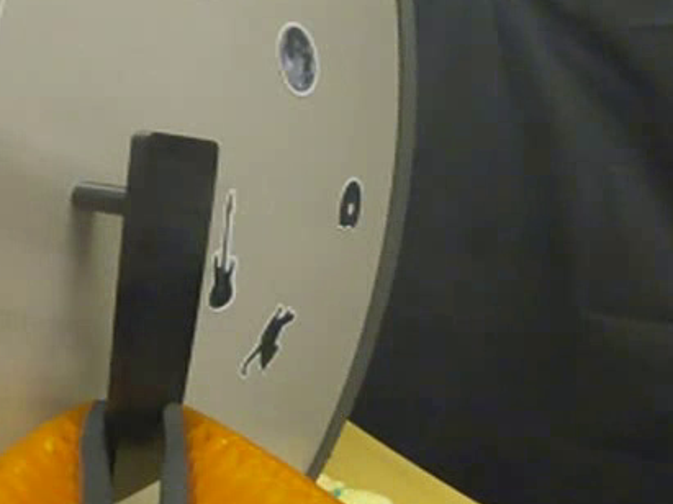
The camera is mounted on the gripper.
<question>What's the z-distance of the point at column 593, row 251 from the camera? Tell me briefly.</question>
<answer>119 cm.</answer>
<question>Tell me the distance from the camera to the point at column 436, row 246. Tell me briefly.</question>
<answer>121 cm or so.</answer>
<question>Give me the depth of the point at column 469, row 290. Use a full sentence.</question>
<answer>The camera is 129 cm from the point at column 469, row 290.</answer>
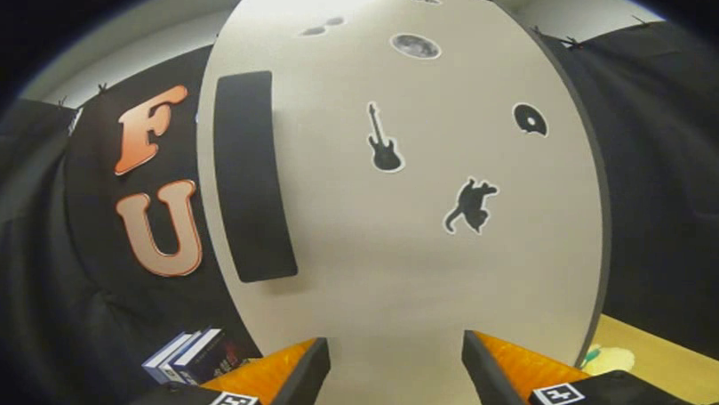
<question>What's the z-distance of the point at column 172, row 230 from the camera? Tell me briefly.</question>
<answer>75 cm.</answer>
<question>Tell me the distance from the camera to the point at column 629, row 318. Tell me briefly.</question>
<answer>71 cm or so.</answer>
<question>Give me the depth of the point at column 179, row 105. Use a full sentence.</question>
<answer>The camera is 74 cm from the point at column 179, row 105.</answer>
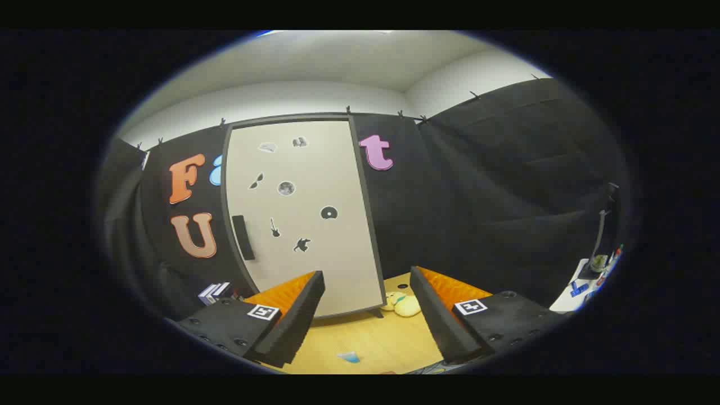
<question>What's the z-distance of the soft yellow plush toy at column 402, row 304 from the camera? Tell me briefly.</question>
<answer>66 cm.</answer>
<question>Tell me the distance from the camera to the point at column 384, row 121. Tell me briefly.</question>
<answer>127 cm or so.</answer>
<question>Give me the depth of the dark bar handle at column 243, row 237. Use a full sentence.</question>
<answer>The camera is 42 cm from the dark bar handle at column 243, row 237.</answer>
